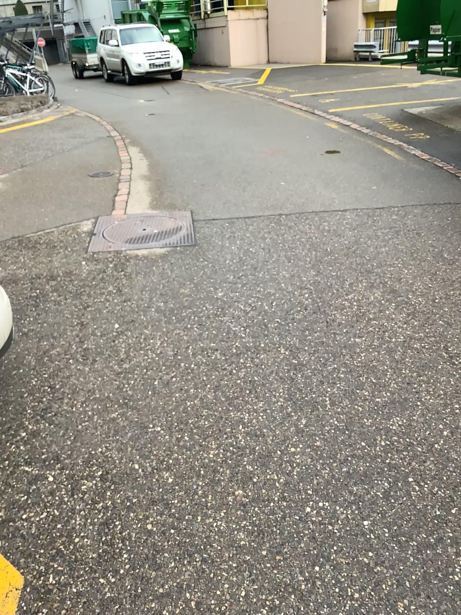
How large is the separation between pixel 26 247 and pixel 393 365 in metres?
2.91

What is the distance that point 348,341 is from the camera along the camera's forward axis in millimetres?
2727

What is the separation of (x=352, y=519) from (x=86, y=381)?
1.38 m

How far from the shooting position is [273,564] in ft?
5.30

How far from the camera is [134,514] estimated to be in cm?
180

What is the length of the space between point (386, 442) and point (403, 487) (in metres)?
0.23

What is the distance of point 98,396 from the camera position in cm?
238

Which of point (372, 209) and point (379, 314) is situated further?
point (372, 209)

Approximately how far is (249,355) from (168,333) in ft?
1.63

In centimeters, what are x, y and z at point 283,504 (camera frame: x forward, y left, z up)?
(181, -19, -72)

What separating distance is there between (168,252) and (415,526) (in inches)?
104

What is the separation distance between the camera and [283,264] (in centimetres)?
360

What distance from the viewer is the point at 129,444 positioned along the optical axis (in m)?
2.10

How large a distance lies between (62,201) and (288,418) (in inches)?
142

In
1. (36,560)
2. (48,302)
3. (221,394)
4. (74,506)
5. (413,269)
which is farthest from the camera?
(413,269)

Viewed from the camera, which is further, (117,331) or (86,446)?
(117,331)

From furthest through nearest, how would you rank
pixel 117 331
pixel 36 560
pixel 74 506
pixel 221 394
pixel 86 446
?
pixel 117 331, pixel 221 394, pixel 86 446, pixel 74 506, pixel 36 560

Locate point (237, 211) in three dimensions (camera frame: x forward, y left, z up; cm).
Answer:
(459, -7, 80)

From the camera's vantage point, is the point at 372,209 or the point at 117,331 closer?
the point at 117,331

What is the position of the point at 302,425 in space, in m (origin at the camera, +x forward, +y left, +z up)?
(2.18, -0.31, -0.53)

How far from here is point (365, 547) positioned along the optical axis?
1.65m

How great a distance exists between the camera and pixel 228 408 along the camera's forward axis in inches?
89.9

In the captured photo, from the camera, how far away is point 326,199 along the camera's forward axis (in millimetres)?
4754
